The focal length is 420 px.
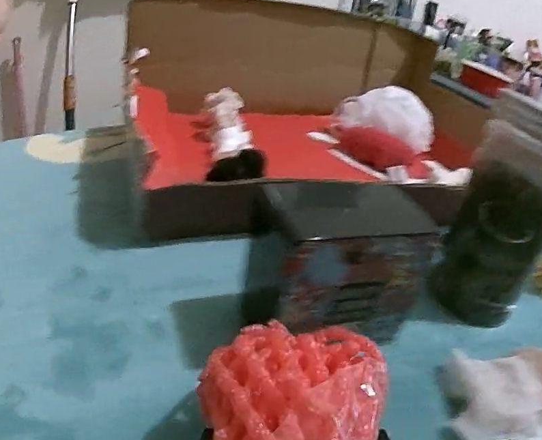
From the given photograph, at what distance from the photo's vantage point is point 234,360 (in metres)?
0.103

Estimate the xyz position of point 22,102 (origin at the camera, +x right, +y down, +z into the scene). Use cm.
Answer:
(-71.8, -39.5, 105.7)

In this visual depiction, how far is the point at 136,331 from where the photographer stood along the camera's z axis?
17.3 centimetres

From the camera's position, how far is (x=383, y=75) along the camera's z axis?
50.1 centimetres

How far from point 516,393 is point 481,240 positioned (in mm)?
79

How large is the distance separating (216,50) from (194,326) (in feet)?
1.118

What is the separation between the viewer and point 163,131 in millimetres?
336

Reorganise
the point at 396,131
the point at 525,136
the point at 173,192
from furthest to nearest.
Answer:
the point at 396,131, the point at 173,192, the point at 525,136

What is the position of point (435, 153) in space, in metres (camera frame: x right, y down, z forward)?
(0.186, -0.086, 0.460)

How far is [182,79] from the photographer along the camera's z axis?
431 millimetres

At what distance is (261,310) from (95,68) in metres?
1.217

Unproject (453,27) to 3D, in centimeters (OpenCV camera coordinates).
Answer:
(54.6, -64.9, 114.7)

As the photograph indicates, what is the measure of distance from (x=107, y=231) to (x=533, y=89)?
5.020ft

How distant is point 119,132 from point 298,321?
32.2 centimetres

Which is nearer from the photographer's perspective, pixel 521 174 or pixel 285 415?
pixel 285 415

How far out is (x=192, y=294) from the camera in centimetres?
19.9

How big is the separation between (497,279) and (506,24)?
69.32 inches

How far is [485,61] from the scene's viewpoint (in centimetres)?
133.6

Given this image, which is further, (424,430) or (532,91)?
(532,91)

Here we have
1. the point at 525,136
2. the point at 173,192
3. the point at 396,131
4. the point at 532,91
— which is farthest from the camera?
the point at 532,91

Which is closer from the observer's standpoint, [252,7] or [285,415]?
[285,415]

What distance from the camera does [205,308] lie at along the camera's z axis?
191 mm

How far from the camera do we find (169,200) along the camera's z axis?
216mm
